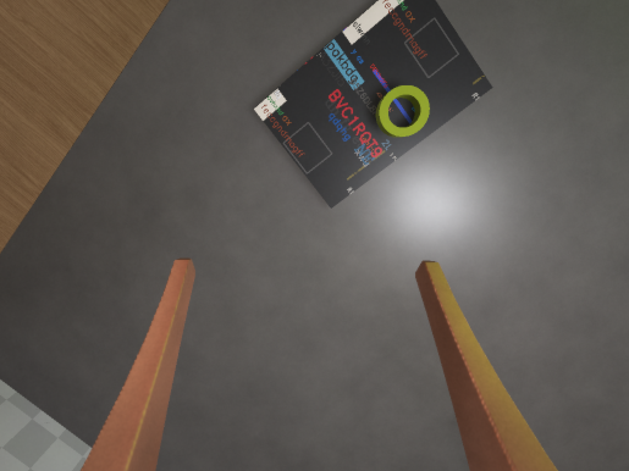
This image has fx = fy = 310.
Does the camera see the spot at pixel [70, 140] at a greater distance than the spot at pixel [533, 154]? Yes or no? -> Yes
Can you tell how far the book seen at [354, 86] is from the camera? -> 329 millimeters
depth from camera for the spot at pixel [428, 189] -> 366 millimeters
